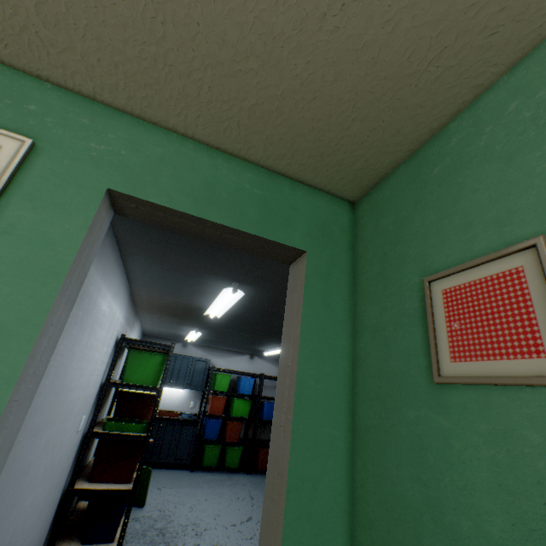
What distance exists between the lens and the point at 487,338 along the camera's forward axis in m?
0.74

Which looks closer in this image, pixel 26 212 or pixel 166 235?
pixel 26 212

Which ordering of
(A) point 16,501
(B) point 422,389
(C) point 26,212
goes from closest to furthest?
(B) point 422,389 < (C) point 26,212 < (A) point 16,501

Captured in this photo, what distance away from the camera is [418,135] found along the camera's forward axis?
3.76 feet

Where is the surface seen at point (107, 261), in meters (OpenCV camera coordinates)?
(-1.17, -0.08, 1.93)

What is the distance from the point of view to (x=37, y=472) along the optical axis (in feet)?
5.51

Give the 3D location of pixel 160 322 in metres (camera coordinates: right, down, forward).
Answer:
(-1.96, 0.87, 4.77)

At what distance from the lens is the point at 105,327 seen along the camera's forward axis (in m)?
2.40

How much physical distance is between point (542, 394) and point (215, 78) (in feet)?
4.51

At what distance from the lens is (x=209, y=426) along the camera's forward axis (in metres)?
5.75

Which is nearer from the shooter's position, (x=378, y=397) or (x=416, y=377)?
(x=416, y=377)

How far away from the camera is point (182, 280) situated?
259cm

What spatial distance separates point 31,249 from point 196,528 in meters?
3.96

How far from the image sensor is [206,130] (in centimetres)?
126

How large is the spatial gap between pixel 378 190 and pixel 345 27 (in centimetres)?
73

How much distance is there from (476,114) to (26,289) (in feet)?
5.39

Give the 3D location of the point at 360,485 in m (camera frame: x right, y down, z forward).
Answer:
(0.33, 0.79, 1.02)

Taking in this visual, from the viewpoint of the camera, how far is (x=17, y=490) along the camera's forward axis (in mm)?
1449

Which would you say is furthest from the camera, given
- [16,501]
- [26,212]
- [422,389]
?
[16,501]

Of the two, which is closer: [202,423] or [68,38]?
[68,38]

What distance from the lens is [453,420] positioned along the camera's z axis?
0.77 metres

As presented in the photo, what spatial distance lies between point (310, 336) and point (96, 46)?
138 centimetres

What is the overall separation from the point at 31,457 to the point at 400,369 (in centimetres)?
201
